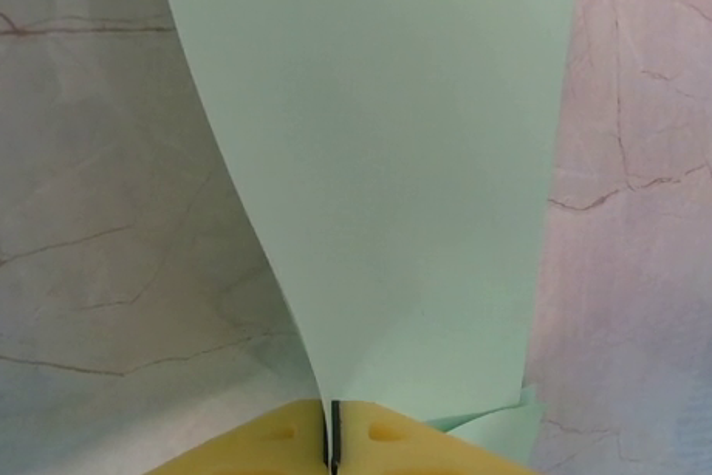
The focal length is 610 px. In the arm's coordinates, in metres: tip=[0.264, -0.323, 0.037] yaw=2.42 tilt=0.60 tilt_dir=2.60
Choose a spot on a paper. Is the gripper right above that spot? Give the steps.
Paper: at (376, 51)
Where the gripper would land: (273, 372)
Offset right in the picture ≈ 0.020 m
Offset up in the picture ≈ 0.054 m
Picture right, in the arm's axes = (cos(yaw), sin(yaw)) = (cos(2.42), sin(2.42)) = (-0.751, 0.661)
Picture up, in the arm's axes = (-sin(yaw), cos(yaw)) = (-0.661, -0.751)
Move = offset right · picture right + offset up · picture up = 0.020 · (-0.751, 0.661) + 0.054 · (-0.661, -0.751) = (-0.051, -0.027) m
New position = tip + move = (0.264, -0.323) + (-0.051, -0.027) = (0.213, -0.350) m
Length of the move = √((-0.051)² + (-0.027)²) = 0.058 m
Lined up (within 0.02 m)? 0.058 ≥ 0.02, so no
